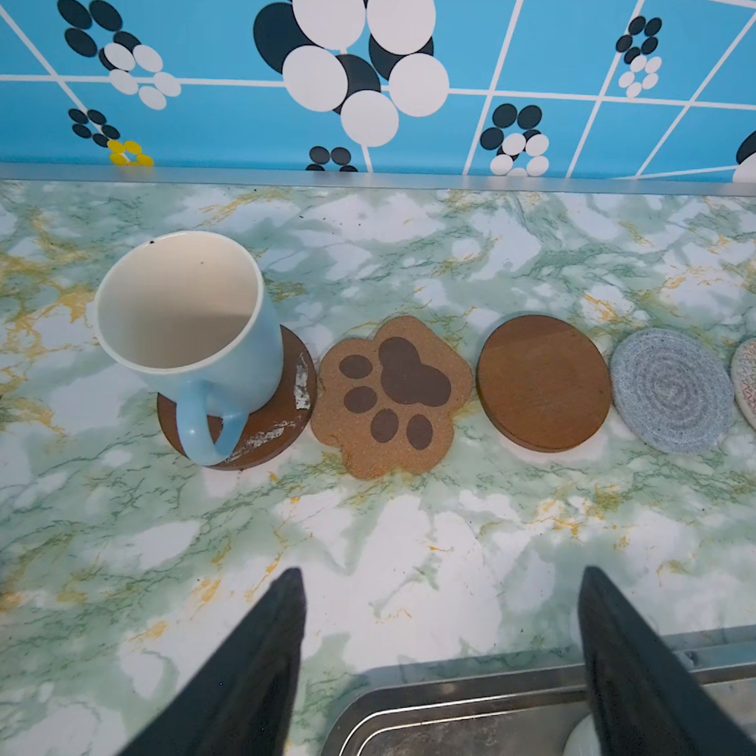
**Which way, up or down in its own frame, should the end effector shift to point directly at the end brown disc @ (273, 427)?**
down

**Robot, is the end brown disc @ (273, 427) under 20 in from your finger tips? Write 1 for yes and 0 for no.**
1

